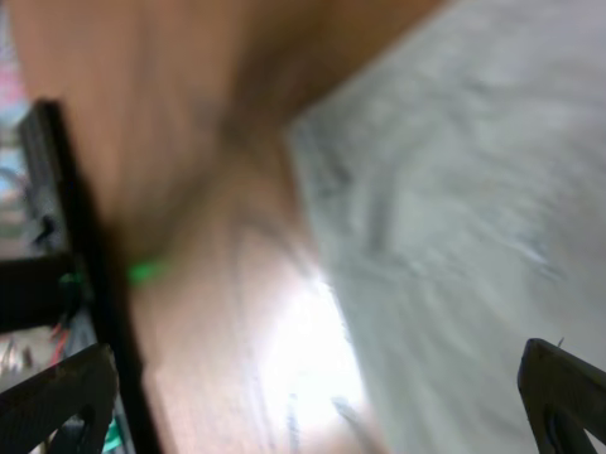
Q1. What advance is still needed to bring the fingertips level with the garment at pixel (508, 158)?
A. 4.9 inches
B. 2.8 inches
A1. A

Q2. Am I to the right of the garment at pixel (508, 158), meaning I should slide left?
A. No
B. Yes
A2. A

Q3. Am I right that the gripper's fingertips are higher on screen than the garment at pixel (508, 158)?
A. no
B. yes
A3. A

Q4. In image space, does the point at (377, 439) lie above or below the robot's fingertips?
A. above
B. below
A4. B

